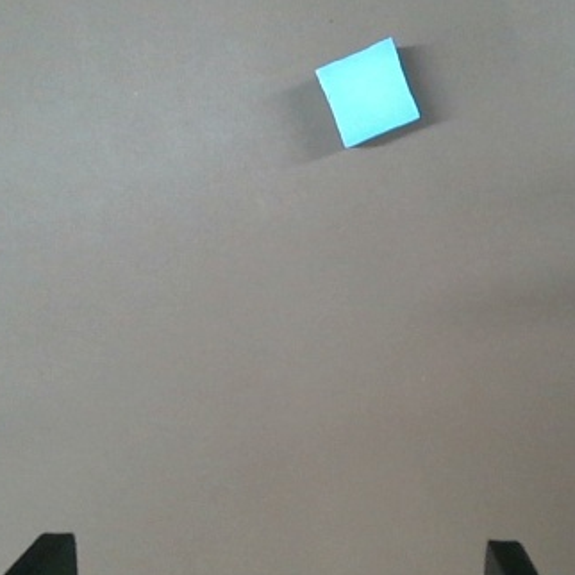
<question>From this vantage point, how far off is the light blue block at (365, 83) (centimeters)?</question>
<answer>Looking through the camera, the light blue block at (365, 83) is about 51.0 centimeters away.</answer>
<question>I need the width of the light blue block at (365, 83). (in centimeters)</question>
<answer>The light blue block at (365, 83) is approximately 5.7 centimeters in width.</answer>
